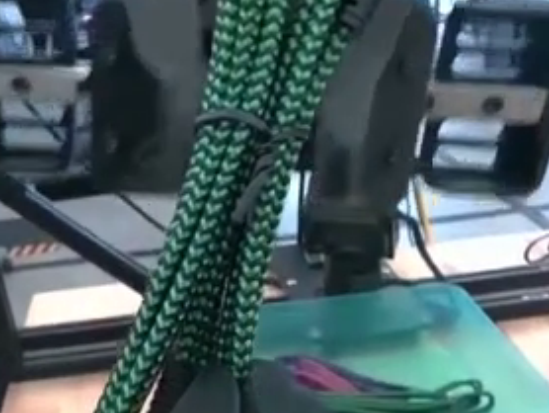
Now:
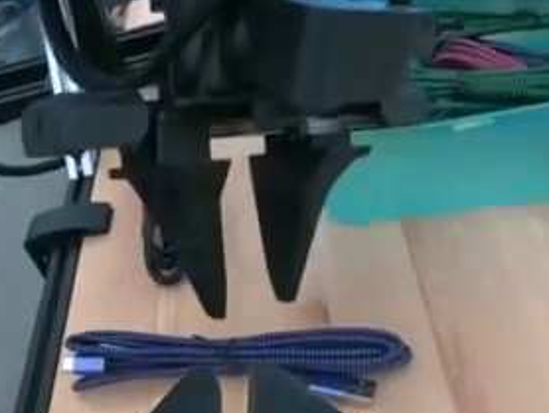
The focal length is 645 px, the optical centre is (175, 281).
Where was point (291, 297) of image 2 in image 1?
out of view
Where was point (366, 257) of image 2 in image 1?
out of view
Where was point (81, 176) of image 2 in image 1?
out of view
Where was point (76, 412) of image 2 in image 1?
out of view
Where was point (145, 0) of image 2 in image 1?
[46, 296]
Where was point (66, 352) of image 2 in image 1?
out of view
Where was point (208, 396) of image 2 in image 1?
on the gripper
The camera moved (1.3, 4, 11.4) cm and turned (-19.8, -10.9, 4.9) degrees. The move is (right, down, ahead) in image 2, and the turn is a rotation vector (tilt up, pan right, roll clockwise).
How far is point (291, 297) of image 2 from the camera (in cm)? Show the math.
Same point in image 1: out of view, so can't triangulate
Depth ≈ 30.5 cm
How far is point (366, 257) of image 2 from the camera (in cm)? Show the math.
Same point in image 1: out of view, so can't triangulate
Depth ≈ 34.6 cm
